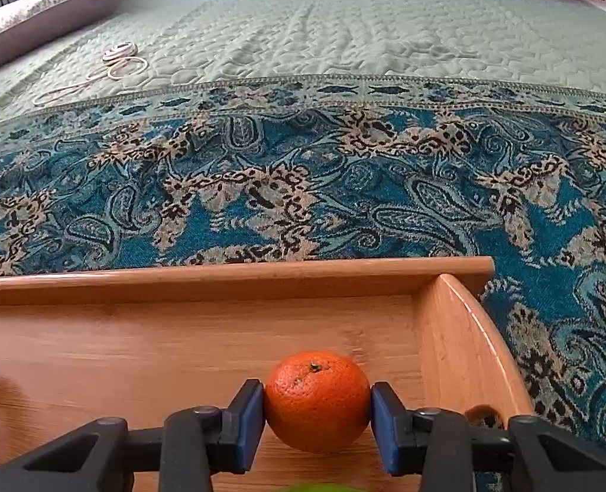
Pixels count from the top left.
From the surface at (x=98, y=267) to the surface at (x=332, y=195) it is 166 mm.
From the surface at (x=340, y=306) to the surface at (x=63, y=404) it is 153 mm.
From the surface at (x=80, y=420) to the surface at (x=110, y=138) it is 309 mm.
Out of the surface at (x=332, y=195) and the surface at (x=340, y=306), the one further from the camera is the surface at (x=332, y=195).
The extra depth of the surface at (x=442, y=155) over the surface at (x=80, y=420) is 142 mm.
